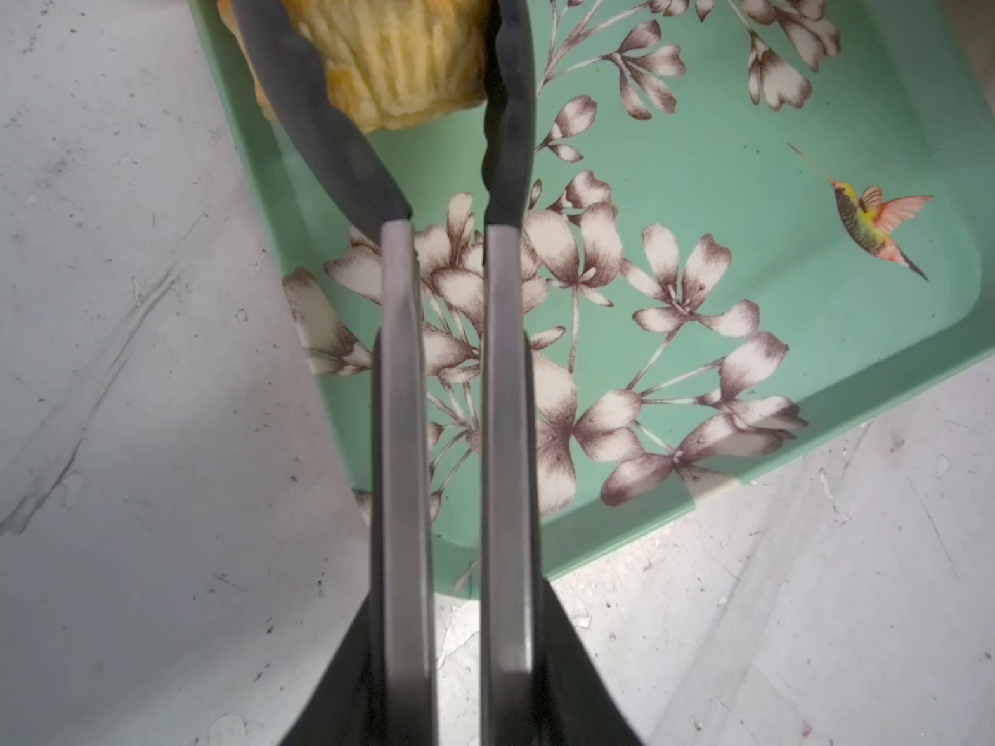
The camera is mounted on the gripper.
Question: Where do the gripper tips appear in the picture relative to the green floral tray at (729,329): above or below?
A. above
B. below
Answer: B.

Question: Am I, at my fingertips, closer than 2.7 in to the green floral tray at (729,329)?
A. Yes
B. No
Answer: B.

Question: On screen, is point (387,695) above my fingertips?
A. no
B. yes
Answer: A.

